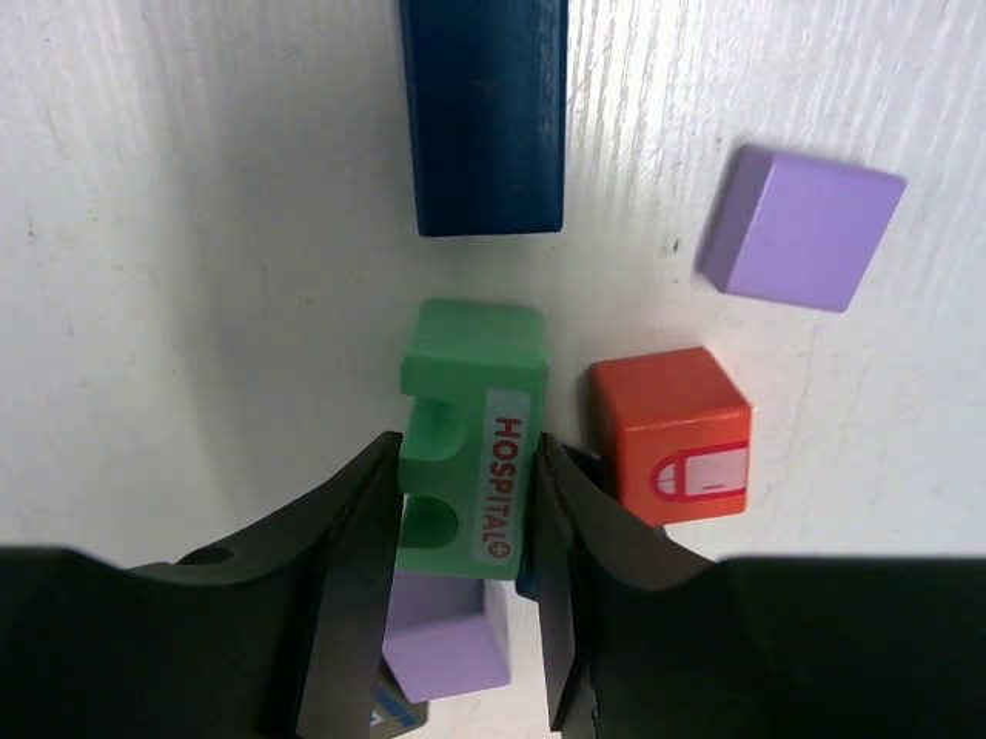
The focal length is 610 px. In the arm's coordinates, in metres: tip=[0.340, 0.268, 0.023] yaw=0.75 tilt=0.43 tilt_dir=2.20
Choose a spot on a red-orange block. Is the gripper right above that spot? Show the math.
Red-orange block: at (675, 416)
Spot straight below the gripper: (467, 445)
Offset right in the image ≈ 0.044 m
Offset up in the image ≈ 0.016 m
Image right, in the arm's axes = (cos(yaw), sin(yaw)) = (cos(0.75), sin(0.75)) = (0.732, 0.682)
Image up, in the arm's axes = (-sin(yaw), cos(yaw)) = (-0.682, 0.732)
Move = offset right · image right + offset up · image up = 0.044 · (0.732, 0.682) + 0.016 · (-0.682, 0.732) = (0.021, 0.042) m
Goal = tip + move = (0.340, 0.268) + (0.021, 0.042) = (0.361, 0.310) m
Distance to move = √(0.021² + 0.042²) = 0.047 m
Lined up (within 0.02 m)? 0.047 ≥ 0.02, so no
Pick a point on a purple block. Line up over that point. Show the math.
Purple block: at (803, 224)
Spot straight below the gripper: (467, 445)
Offset right in the image ≈ 0.070 m
Offset up in the image ≈ 0.055 m
Image right, in the arm's axes = (cos(yaw), sin(yaw)) = (cos(0.75), sin(0.75)) = (0.732, 0.682)
Image up, in the arm's axes = (-sin(yaw), cos(yaw)) = (-0.682, 0.732)
Move = offset right · image right + offset up · image up = 0.070 · (0.732, 0.682) + 0.055 · (-0.682, 0.732) = (0.014, 0.088) m
Goal = tip + move = (0.340, 0.268) + (0.014, 0.088) = (0.354, 0.356) m
Distance to move = √(0.014² + 0.088²) = 0.089 m
Lined up already (within 0.02 m)? 0.089 ≥ 0.02, so no
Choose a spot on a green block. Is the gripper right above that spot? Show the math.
Green block: at (473, 368)
Spot straight below the gripper: (467, 445)
Offset right in the image ≈ 0.001 m
Offset up in the image ≈ 0.030 m
Image right, in the arm's axes = (cos(yaw), sin(yaw)) = (cos(0.75), sin(0.75)) = (0.732, 0.682)
Image up, in the arm's axes = (-sin(yaw), cos(yaw)) = (-0.682, 0.732)
Move = offset right · image right + offset up · image up = 0.001 · (0.732, 0.682) + 0.030 · (-0.682, 0.732) = (-0.020, 0.023) m
Goal = tip + move = (0.340, 0.268) + (-0.020, 0.023) = (0.320, 0.291) m
Distance to move = √((-0.020)² + 0.023²) = 0.030 m
Lined up (within 0.02 m)? 0.030 ≥ 0.02, so no
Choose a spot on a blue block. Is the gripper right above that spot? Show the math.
Blue block: at (484, 60)
Spot straight below the gripper: (467, 445)
Offset right in the image ≈ 0.004 m
Offset up in the image ≈ 0.084 m
Image right, in the arm's axes = (cos(yaw), sin(yaw)) = (cos(0.75), sin(0.75)) = (0.732, 0.682)
Image up, in the arm's axes = (-sin(yaw), cos(yaw)) = (-0.682, 0.732)
Move = offset right · image right + offset up · image up = 0.004 · (0.732, 0.682) + 0.084 · (-0.682, 0.732) = (-0.054, 0.064) m
Goal = tip + move = (0.340, 0.268) + (-0.054, 0.064) = (0.286, 0.332) m
Distance to move = √((-0.054)² + 0.064²) = 0.084 m
Lined up (within 0.02 m)? 0.084 ≥ 0.02, so no
